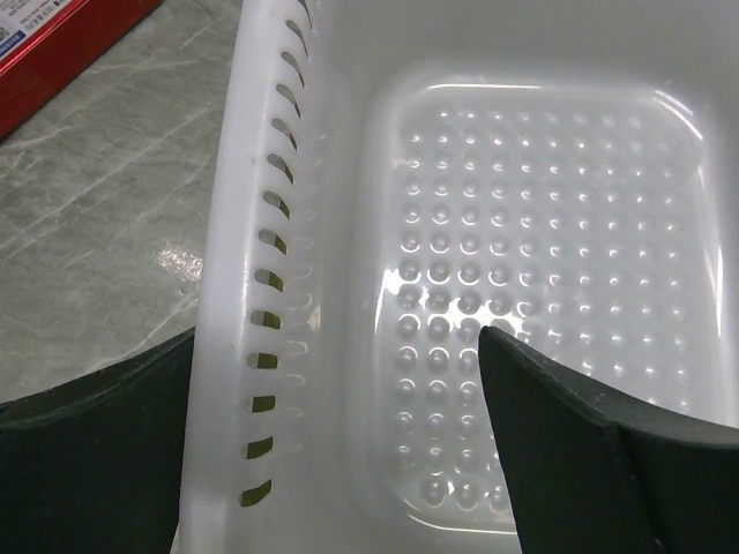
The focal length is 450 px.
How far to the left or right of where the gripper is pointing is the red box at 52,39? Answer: Left by 19.7 cm.
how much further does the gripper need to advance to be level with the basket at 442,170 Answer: 14.9 cm.
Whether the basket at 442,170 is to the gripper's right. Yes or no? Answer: Yes.
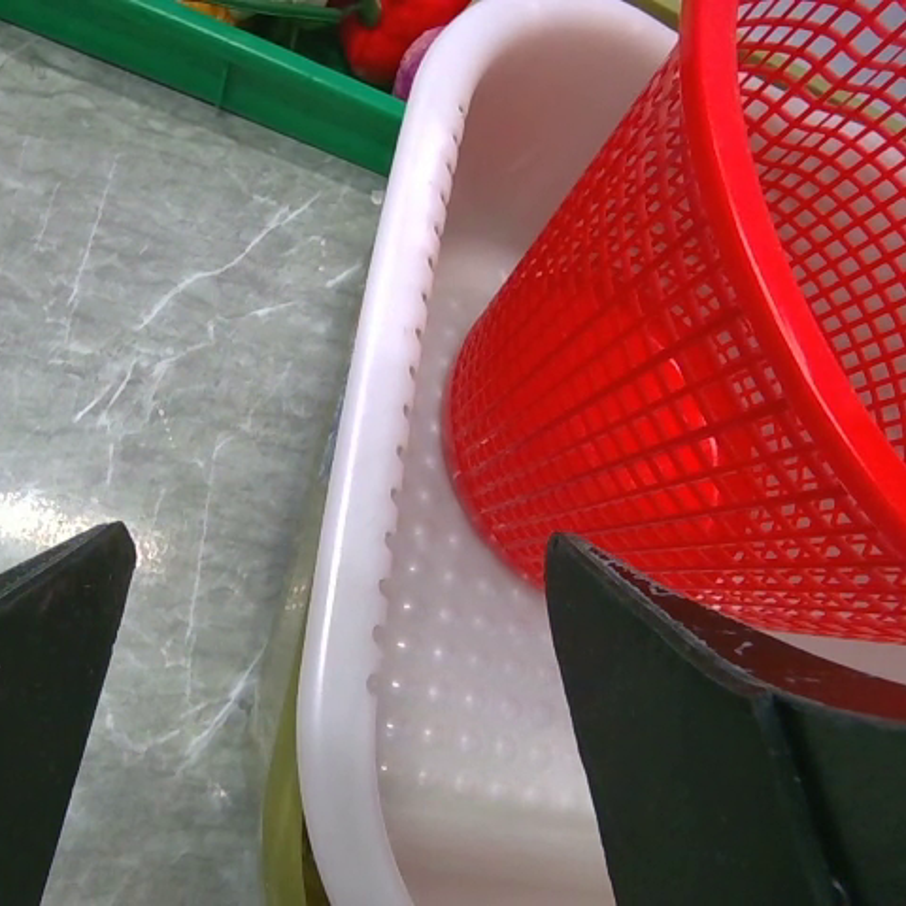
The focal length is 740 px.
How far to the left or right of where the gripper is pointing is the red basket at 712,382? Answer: Right by 8.8 cm.
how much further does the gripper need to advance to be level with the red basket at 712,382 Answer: 4.4 cm.
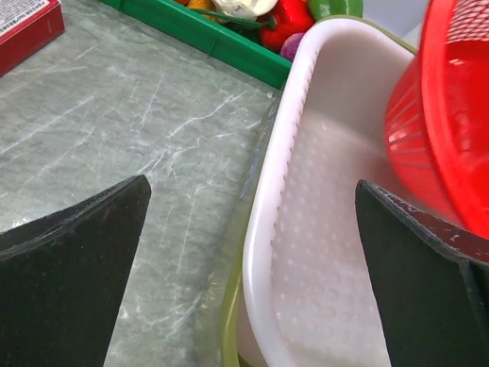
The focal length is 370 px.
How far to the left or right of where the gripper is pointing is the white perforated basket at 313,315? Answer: Right by 5.6 cm.
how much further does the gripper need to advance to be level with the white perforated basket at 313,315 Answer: 2.3 cm.
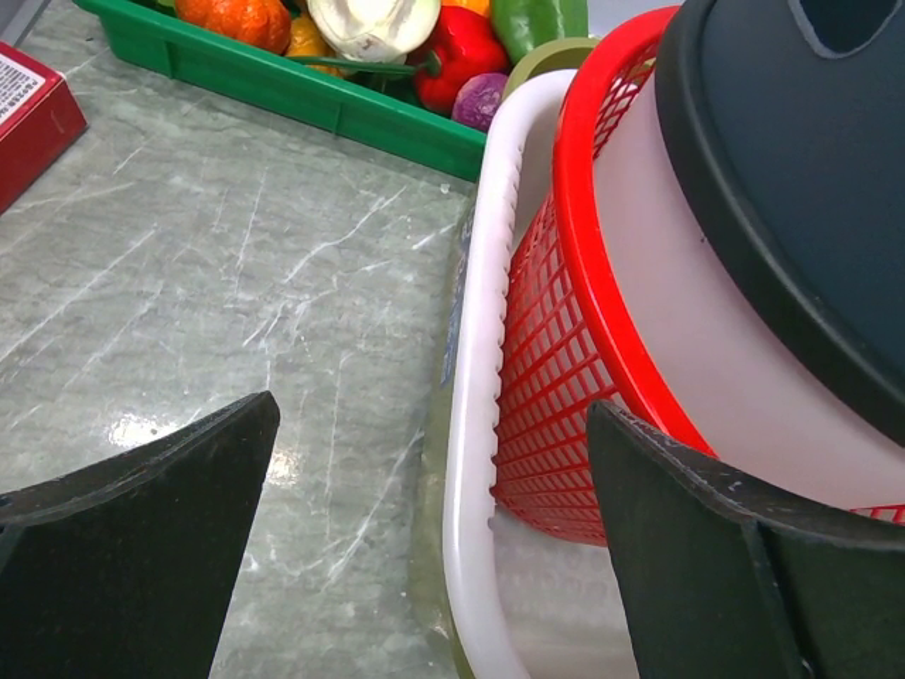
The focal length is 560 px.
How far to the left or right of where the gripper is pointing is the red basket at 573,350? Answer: Right by 4.6 cm.
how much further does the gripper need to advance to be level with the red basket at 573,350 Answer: 3.3 cm.
